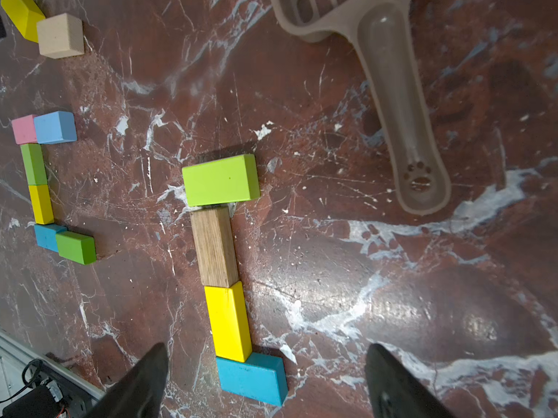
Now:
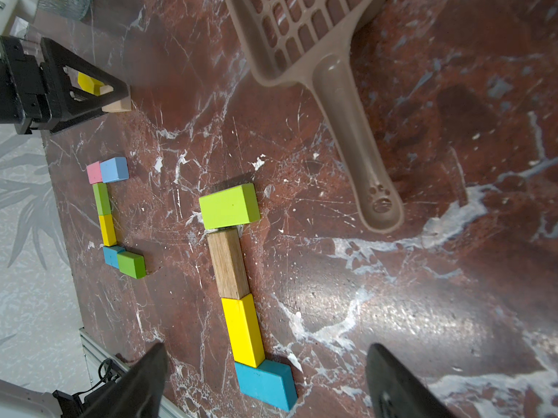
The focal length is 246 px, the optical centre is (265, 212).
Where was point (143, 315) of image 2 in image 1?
[89, 307]
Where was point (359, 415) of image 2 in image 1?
[358, 404]
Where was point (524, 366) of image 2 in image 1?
[538, 347]
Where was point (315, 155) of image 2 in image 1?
[337, 126]
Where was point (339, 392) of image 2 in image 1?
[338, 382]
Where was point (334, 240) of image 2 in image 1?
[350, 223]
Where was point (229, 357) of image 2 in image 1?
[206, 351]
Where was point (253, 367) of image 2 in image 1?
[240, 362]
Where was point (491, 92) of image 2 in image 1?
[547, 71]
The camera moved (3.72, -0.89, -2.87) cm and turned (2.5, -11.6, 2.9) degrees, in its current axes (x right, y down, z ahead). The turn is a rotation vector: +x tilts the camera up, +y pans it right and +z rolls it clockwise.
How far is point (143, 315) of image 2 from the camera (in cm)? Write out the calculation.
Match in image 1: (89, 307)
Lens distortion: small, but non-square pixels can throw off triangulation
Depth ≈ 40.2 cm
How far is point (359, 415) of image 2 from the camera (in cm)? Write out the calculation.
Match in image 1: (358, 404)
Lens distortion: small, but non-square pixels can throw off triangulation
Depth ≈ 18.2 cm
